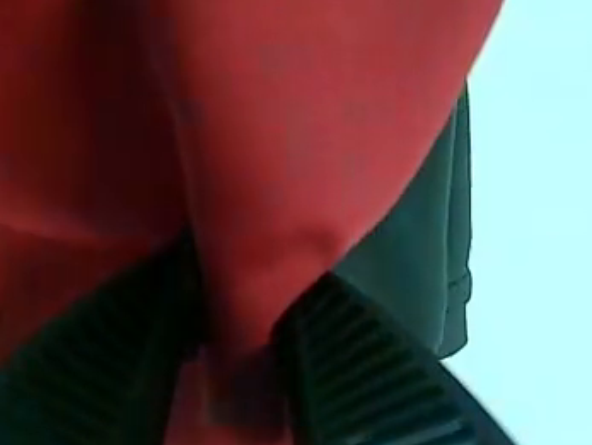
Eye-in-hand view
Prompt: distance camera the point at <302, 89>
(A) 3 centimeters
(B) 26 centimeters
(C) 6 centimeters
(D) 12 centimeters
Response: (D)

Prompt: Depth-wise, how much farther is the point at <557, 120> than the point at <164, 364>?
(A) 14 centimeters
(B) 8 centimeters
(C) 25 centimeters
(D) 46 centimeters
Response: (A)

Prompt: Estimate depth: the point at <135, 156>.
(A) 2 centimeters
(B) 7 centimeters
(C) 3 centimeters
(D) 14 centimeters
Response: (D)

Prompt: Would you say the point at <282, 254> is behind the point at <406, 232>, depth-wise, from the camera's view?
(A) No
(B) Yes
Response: (A)

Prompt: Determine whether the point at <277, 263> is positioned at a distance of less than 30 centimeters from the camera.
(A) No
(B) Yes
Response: (B)

